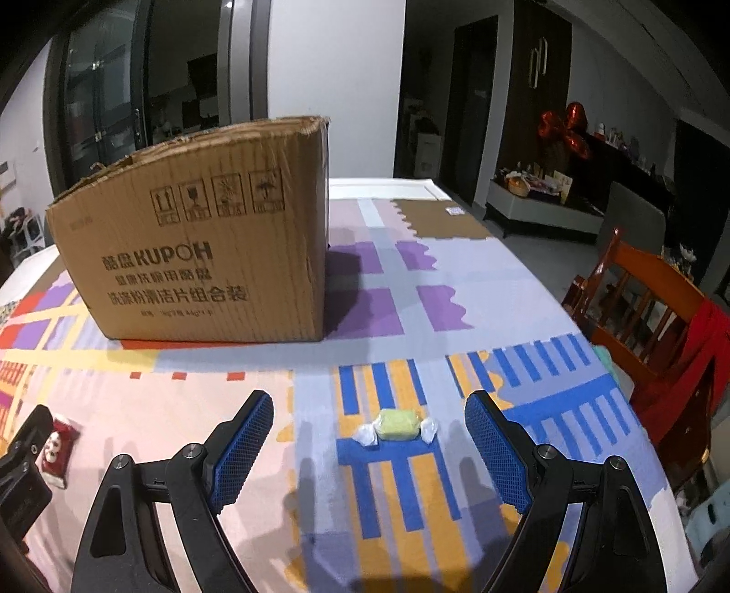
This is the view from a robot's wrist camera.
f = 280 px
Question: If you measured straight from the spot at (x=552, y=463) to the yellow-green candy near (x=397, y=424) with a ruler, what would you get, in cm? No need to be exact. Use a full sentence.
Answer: Between the spot at (x=552, y=463) and the yellow-green candy near (x=397, y=424), the distance is 11 centimetres.

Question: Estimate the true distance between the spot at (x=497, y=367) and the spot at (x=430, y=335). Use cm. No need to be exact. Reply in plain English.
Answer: Straight-line distance, the spot at (x=497, y=367) to the spot at (x=430, y=335): 6 centimetres.

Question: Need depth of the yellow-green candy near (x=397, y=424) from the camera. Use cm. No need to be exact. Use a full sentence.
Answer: From the lens, the yellow-green candy near (x=397, y=424) is about 16 centimetres away.

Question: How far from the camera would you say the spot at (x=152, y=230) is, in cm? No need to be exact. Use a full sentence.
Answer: From the look of it, the spot at (x=152, y=230) is 13 centimetres from the camera.

